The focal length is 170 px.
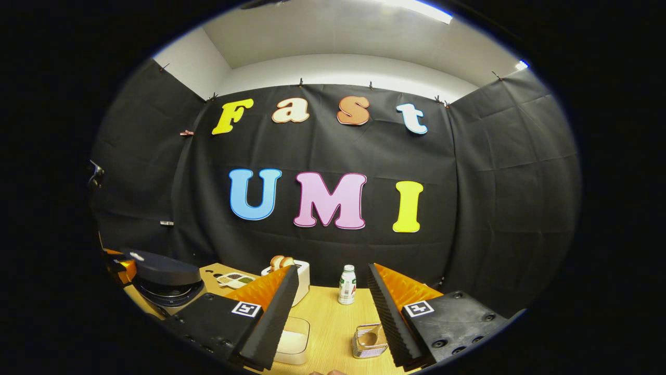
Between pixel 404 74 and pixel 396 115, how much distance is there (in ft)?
2.496

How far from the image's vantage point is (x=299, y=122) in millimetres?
962

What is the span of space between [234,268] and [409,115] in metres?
1.626

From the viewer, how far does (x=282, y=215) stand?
2.841 feet

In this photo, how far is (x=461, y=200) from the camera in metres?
0.833

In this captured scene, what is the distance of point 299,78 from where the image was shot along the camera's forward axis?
1.079 metres

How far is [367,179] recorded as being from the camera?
2.948 feet

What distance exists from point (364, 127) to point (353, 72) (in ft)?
2.515

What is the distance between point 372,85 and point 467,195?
1.168 metres

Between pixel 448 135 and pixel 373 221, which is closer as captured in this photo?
pixel 373 221

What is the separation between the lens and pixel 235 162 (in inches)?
35.15

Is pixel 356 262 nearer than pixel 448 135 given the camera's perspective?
Yes

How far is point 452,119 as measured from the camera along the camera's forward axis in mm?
975

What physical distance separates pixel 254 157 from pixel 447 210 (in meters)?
1.249

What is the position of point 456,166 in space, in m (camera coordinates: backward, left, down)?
(-0.921, -0.871, -0.198)

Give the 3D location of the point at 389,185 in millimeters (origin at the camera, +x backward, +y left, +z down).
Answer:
(-894, -321, -38)

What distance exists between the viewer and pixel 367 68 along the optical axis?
44.35 inches

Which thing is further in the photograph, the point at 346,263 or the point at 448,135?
the point at 448,135

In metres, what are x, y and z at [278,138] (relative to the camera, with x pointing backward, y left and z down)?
(-0.940, 0.331, -0.368)

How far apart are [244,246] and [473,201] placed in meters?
1.414

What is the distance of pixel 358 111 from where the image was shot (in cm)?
98.2
